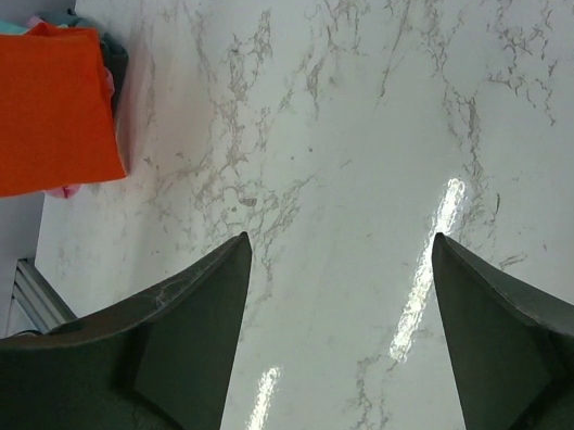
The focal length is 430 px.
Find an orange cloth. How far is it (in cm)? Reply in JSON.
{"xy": [56, 123], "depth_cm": 48.7}
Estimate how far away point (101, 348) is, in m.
0.061
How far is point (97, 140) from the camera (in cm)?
51.6
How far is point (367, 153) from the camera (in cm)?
34.2
